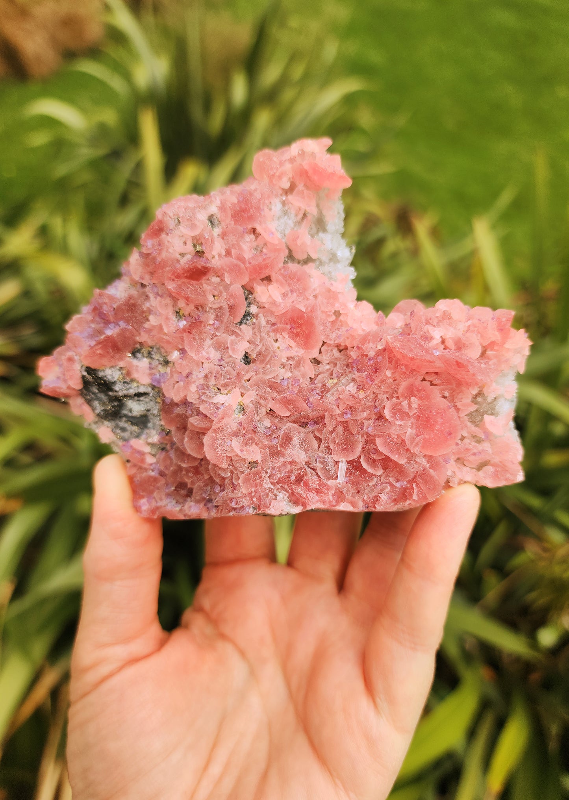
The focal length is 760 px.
Prompt: From the camera's point of view, is the rhodochrosite specimen at (283, 363) more than 500 millimeters away? (Y/N)
Response: N

Prompt: Which is the far one, the spot at pixel (260, 579) or the spot at pixel (56, 658)?
Response: The spot at pixel (56, 658) is deeper.

Prompt: Depth estimate for the spot at pixel (244, 491), please.
Response: About 199 millimeters.

Prompt: Looking at this photo, what's the depth of the spot at pixel (260, 564)?
Response: Depth: 249 millimeters.

